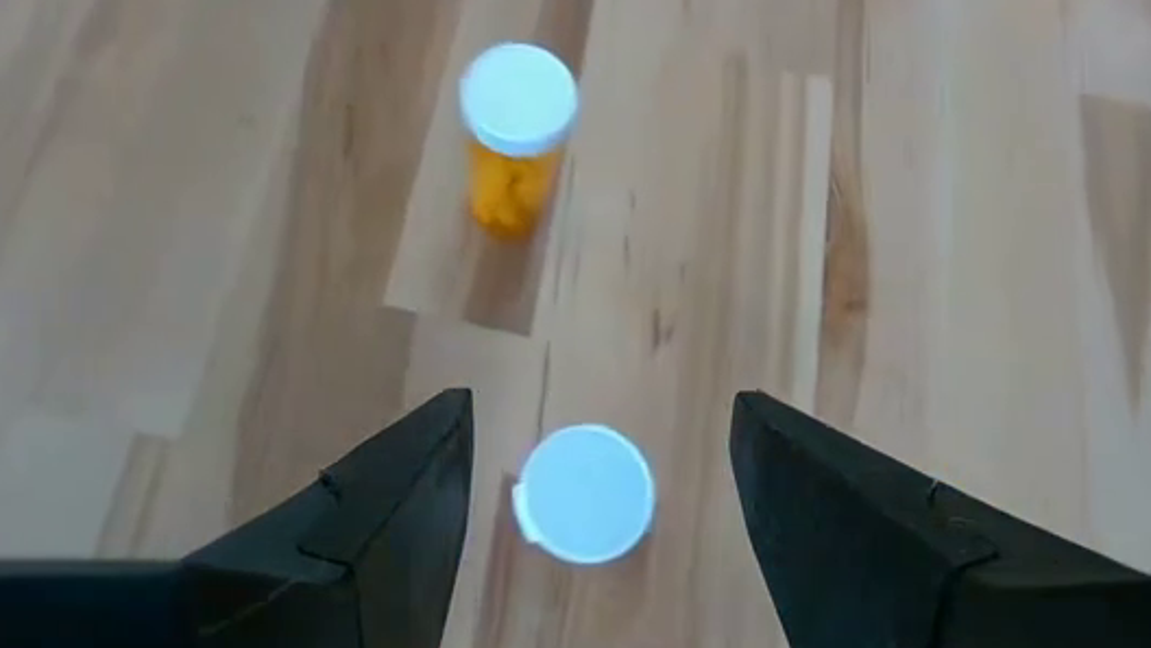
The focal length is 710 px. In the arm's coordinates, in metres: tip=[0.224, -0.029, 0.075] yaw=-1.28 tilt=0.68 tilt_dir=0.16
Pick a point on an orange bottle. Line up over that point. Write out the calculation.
Orange bottle: at (515, 81)
Going straight down, the gripper lands at: (575, 459)
Error right in the picture: about -0.016 m
Error up in the picture: about 0.084 m
Picture right, in the arm's axes = (cos(yaw), sin(yaw)) = (cos(-1.28), sin(-1.28)) = (0.287, -0.958)
Picture up, in the arm's axes = (-sin(yaw), cos(yaw)) = (0.958, 0.287)
Move = error right * picture right + error up * picture up = -0.016 * (0.287, -0.958) + 0.084 * (0.958, 0.287) = (0.076, 0.039) m
New position = tip + move = (0.224, -0.029) + (0.076, 0.039) = (0.300, 0.010) m
Length of the move = sqrt(0.076^2 + 0.039^2) = 0.085 m
Lined up before the move (within 0.02 m)? 0.085 >= 0.02, so no
